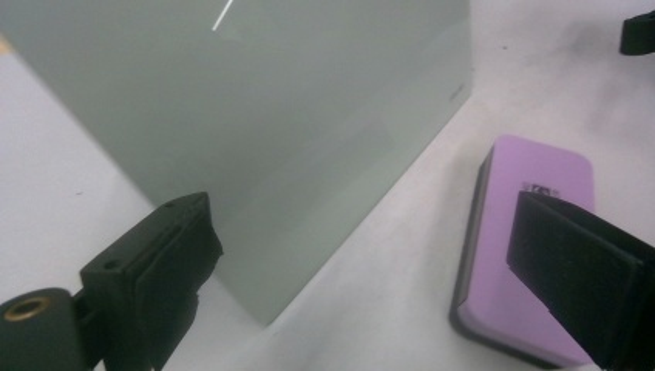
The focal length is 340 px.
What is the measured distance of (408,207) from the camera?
0.190m

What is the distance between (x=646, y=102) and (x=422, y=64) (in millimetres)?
188

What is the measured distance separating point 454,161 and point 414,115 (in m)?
0.042

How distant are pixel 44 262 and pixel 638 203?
0.328 m

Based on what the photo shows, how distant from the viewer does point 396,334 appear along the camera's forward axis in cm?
15.1

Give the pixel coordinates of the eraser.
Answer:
[532,232]

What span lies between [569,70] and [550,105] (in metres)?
0.052

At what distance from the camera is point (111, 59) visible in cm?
8.3

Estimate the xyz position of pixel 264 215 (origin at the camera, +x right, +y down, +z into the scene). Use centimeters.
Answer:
(-2.4, 1.2, 13.3)

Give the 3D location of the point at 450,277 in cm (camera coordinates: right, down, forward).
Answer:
(6.2, 4.6, 16.7)

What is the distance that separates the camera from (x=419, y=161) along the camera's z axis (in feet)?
0.686

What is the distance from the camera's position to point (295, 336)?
150mm

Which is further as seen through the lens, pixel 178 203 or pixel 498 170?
pixel 498 170

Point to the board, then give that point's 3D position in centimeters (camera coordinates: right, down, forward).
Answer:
(255, 130), at (-2.5, -1.9, 11.8)

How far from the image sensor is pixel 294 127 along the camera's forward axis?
0.430 ft

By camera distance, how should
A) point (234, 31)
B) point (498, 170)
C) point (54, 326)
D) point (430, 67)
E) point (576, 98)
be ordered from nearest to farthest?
point (54, 326), point (234, 31), point (498, 170), point (430, 67), point (576, 98)

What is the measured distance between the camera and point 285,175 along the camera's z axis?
134 millimetres

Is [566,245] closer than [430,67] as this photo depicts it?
Yes

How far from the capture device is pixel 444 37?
0.644 feet
